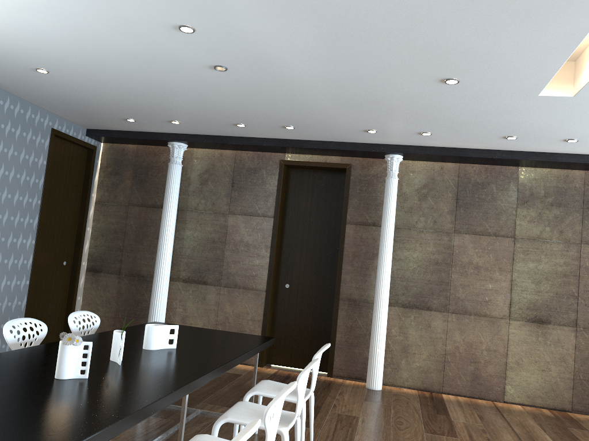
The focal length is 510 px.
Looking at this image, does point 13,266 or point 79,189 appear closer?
point 13,266

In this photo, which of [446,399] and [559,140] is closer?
[559,140]

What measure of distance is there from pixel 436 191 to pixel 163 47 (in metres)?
3.95

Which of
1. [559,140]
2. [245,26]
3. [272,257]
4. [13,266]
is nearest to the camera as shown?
[245,26]

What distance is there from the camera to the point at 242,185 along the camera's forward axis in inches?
278

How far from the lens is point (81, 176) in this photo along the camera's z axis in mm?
7275

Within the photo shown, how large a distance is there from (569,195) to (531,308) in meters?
1.45

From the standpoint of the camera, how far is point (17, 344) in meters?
3.53

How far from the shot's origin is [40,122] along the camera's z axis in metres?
6.24

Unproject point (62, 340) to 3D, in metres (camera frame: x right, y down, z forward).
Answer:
(-1.17, 0.60, 2.57)

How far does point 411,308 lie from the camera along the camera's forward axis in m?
6.47

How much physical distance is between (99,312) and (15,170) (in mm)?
2390

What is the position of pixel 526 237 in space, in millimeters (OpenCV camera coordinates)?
(2851, 209, 6282)

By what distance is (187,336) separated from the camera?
425 cm

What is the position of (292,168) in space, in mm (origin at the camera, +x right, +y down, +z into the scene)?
(-28, -734, 7197)

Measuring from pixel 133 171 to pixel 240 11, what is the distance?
15.2 ft

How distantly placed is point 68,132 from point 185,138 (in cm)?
154

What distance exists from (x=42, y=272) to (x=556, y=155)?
21.4 feet

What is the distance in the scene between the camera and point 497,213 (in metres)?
6.38

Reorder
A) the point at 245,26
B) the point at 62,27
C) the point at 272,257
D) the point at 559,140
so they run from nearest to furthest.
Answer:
the point at 245,26 → the point at 62,27 → the point at 559,140 → the point at 272,257

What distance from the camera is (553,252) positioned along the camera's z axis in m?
6.21

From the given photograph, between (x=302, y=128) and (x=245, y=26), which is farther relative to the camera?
(x=302, y=128)

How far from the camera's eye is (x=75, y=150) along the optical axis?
23.2 feet
